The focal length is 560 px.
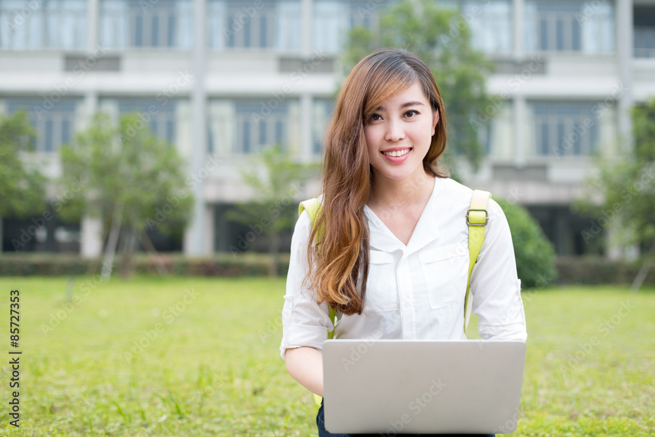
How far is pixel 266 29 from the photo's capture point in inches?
731

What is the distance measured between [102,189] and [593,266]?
12.2 m

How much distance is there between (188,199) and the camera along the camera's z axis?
13594 millimetres

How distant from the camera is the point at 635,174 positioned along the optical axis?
40.2ft

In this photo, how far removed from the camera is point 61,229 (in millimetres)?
19500

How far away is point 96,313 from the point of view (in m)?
8.16

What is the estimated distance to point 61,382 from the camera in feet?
13.5

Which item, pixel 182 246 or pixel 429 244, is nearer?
pixel 429 244

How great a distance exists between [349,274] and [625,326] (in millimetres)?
6607

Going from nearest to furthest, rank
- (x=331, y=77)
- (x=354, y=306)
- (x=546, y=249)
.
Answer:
(x=354, y=306)
(x=546, y=249)
(x=331, y=77)

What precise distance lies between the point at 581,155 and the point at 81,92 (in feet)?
53.8

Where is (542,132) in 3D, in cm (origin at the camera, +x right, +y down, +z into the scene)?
(716, -288, 1859)

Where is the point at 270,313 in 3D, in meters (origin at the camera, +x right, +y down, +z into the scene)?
(-0.86, 1.43, 8.39)

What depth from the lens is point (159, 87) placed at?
17.8 metres

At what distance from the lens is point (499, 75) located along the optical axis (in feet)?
60.1

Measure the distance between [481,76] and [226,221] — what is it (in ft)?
34.1

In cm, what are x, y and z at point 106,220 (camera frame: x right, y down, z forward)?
(-528, 5, 1336)

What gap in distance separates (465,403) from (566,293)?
1116cm

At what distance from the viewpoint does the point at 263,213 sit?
48.0 ft

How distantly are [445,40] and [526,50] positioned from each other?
6.91 m

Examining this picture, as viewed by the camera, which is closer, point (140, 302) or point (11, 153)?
point (140, 302)

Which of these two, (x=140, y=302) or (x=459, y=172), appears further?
(x=459, y=172)

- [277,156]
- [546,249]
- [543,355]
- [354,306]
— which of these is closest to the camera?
[354,306]
